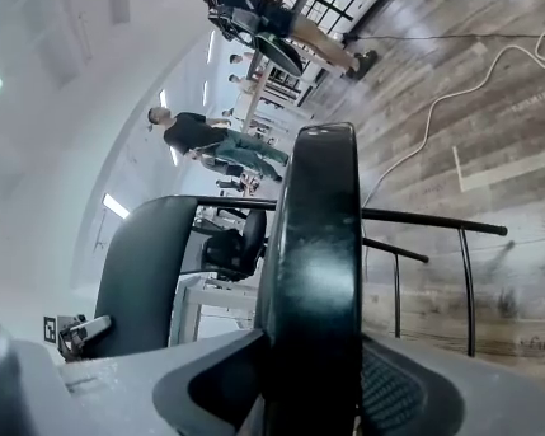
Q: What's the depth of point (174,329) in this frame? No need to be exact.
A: I'd estimate 58 centimetres.
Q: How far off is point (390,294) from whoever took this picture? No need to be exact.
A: It's roughly 63 centimetres from the lens.
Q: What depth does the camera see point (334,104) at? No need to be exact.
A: 173 centimetres from the camera.
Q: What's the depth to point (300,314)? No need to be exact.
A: About 9 centimetres.
